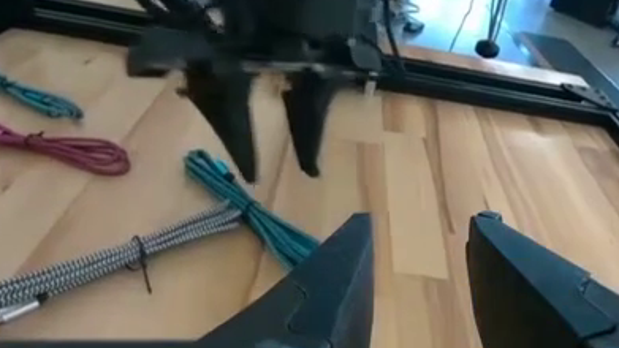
Operator: How far does pixel (494,291) lie from the point of view of this shot? I need it in millimeters.
Robot: 85
Operator: Compute the depth of pixel (523,299) in camera coordinates. I need it in millimeters.
Robot: 73
Operator: Estimate the distance between the camera and pixel (3,73). I need it in millimeters.
Robot: 526
Operator: Checking: how far is pixel (491,170) from my camera right now? I need it in millimeters.
Robot: 496
Operator: Pixel (225,94) from pixel (523,299), distance? I need it in millimeters.
Robot: 282
Operator: the depth at pixel (529,257)? I need it in millimeters.
Robot: 80
Operator: How far from the camera would you say pixel (225,94) is? I need it in millimeters.
Robot: 334
Operator: Are the camera and pixel (284,258) more than 500 millimeters apart? (Y/N)
Robot: N
